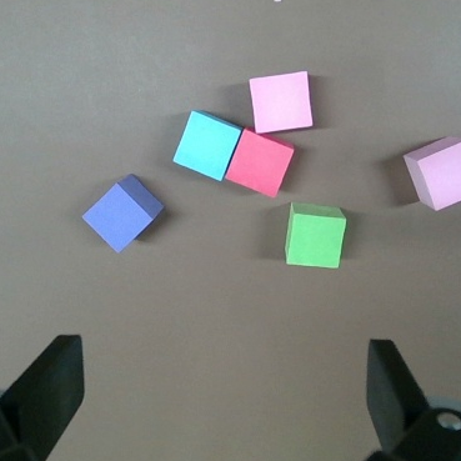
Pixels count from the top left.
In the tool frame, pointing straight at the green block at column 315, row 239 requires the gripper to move down.
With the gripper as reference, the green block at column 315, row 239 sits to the right.
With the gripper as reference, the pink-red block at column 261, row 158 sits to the right.
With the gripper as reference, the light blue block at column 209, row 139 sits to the left.
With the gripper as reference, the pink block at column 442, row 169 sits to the right.
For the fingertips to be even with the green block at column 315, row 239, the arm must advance 38.5 centimetres.
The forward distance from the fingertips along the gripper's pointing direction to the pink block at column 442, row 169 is 37.4 centimetres.
